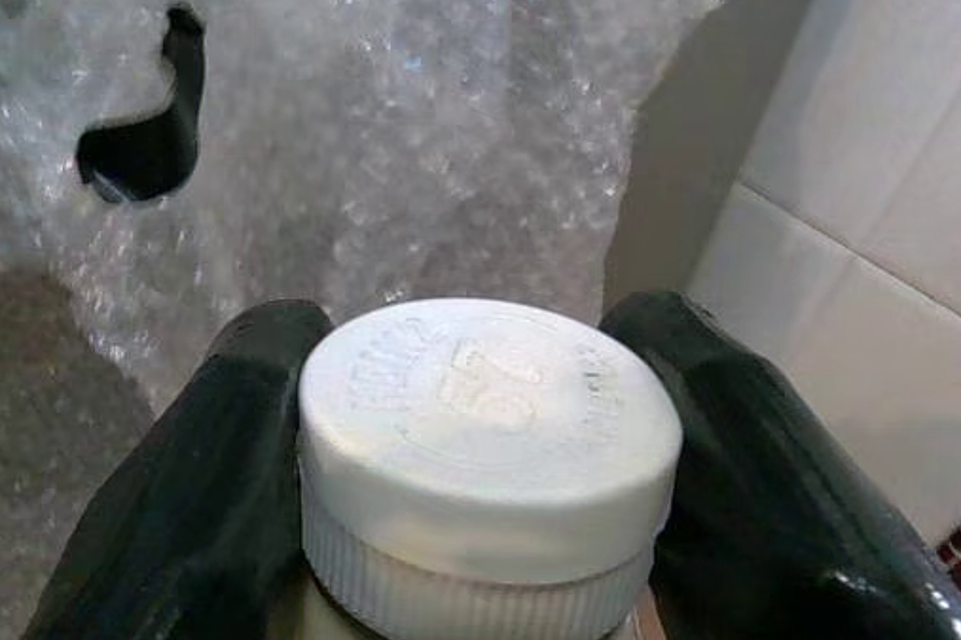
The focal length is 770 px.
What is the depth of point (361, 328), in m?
0.082
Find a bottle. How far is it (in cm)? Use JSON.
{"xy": [488, 480], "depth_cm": 6.2}
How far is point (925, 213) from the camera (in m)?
0.536
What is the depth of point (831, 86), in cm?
55.6
